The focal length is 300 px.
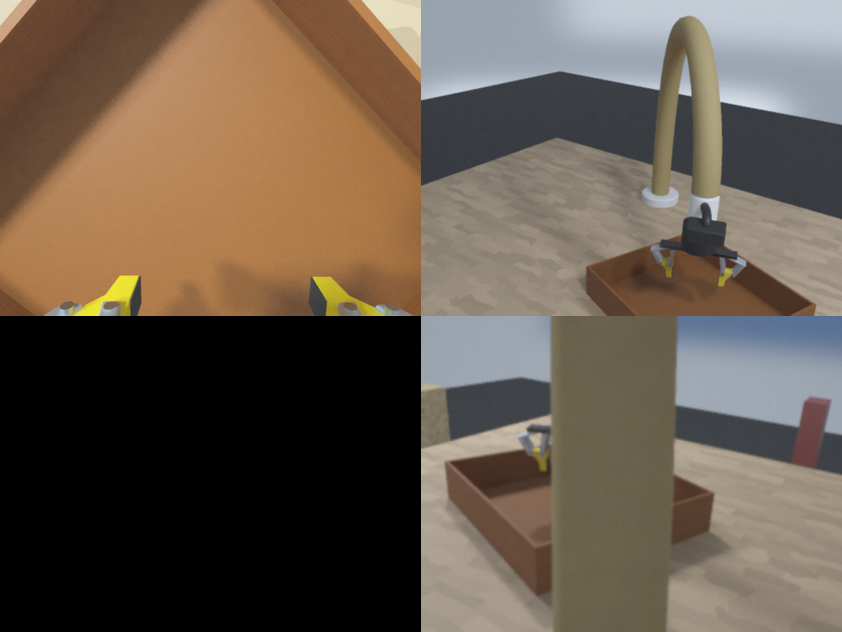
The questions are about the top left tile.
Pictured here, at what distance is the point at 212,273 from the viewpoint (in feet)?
0.638

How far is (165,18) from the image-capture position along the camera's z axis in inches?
6.66

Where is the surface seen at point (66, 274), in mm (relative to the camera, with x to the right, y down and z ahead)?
(-92, 75, 191)

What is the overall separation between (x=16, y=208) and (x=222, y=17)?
169mm

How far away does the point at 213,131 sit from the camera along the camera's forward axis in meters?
0.180

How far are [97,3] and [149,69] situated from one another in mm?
42

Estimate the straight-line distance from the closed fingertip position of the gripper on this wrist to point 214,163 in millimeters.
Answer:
76

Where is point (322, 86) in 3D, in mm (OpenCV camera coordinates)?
(67, -43, 178)

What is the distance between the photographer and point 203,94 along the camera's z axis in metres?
0.176

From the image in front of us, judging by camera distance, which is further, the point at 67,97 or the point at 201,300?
the point at 201,300

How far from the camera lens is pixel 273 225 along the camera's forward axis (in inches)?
7.52

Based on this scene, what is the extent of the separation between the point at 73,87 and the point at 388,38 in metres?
0.162

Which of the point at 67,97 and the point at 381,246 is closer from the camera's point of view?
the point at 67,97

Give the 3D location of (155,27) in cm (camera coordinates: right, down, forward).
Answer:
(-3.2, -7.5, 17.0)

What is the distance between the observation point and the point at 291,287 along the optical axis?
198mm

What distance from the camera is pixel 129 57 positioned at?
0.172 meters

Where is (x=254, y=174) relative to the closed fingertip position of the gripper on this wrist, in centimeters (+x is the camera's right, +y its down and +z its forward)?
(2.0, -4.7, 5.5)

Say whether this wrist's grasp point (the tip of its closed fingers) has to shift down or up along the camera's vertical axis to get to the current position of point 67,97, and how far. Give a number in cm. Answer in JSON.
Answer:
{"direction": "up", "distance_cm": 9.3}

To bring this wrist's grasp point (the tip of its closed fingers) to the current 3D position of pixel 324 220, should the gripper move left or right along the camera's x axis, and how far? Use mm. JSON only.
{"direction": "right", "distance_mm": 67}

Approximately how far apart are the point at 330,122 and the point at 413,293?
133mm

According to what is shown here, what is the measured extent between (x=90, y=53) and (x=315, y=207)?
0.165 meters

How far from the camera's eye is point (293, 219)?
0.191 m

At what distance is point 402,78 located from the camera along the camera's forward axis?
13.4cm

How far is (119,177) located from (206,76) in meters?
0.081
